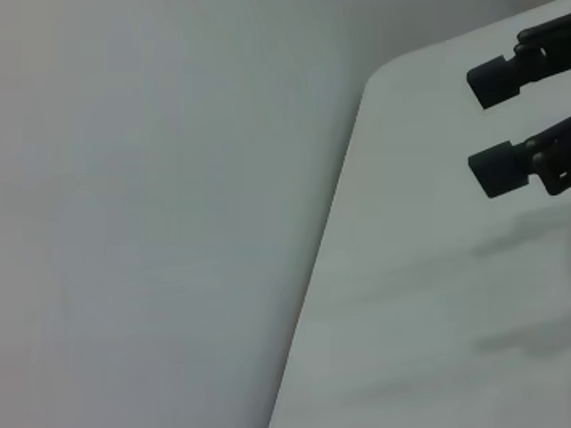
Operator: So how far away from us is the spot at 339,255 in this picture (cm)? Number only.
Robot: 57.9
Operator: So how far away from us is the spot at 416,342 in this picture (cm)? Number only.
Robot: 49.4
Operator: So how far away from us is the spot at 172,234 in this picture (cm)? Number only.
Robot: 48.0
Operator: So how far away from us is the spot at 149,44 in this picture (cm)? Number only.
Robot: 49.5
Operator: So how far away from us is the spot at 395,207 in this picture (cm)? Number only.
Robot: 58.5
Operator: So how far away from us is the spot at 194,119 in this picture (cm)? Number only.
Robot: 51.6
